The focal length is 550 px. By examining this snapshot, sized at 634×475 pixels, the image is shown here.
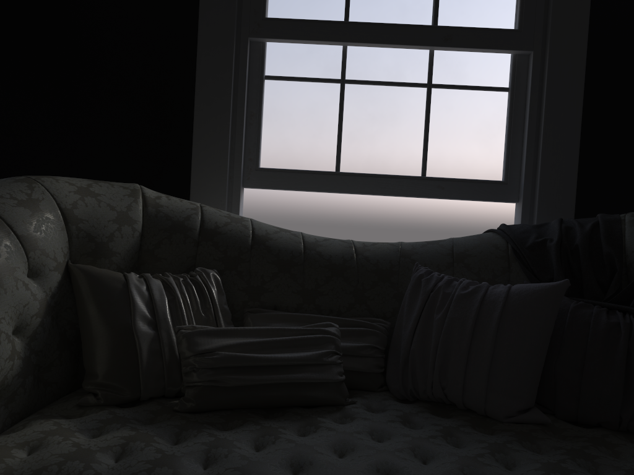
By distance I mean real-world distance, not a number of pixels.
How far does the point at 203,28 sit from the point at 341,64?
0.69 metres

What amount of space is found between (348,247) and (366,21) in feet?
3.89

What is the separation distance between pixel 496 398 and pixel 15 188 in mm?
1623

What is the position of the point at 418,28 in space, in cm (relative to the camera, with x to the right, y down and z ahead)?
(49, -105, 262)

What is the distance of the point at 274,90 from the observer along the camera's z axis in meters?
2.74

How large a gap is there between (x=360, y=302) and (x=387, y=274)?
6.1 inches

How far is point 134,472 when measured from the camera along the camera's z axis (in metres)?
1.22

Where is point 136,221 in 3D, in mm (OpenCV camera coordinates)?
(-659, -100, 2005)

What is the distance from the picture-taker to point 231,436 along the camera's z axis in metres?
1.41

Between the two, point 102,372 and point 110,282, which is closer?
point 102,372

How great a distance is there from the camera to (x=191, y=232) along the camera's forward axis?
82.3 inches

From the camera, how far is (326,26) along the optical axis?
2.64m

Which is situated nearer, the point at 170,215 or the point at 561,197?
the point at 170,215

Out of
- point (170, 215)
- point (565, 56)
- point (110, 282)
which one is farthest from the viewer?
point (565, 56)

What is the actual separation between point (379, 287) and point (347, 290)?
0.12 metres

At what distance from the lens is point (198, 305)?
185cm

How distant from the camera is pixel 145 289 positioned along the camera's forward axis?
1.78 metres

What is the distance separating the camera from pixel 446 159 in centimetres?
272

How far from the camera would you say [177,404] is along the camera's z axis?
62.1 inches

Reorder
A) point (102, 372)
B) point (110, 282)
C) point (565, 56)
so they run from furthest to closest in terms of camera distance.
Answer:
point (565, 56) → point (110, 282) → point (102, 372)

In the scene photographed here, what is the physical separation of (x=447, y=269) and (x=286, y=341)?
757 millimetres

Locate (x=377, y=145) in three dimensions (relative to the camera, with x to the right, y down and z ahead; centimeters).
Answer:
(30, -51, 273)
